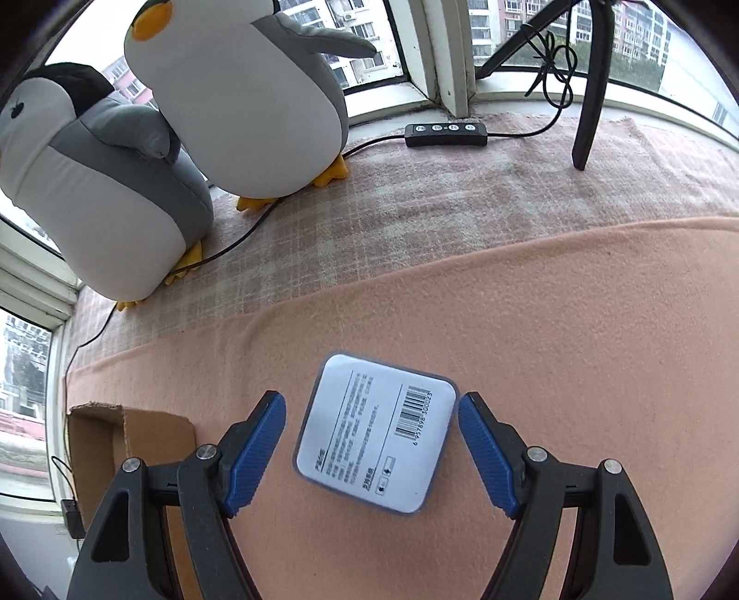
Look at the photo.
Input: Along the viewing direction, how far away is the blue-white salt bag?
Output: I can't tell, because I don't see any blue-white salt bag.
Input: In this image, is the square white-labelled flat box over 9 in away from the camera? Yes or no?
Output: no
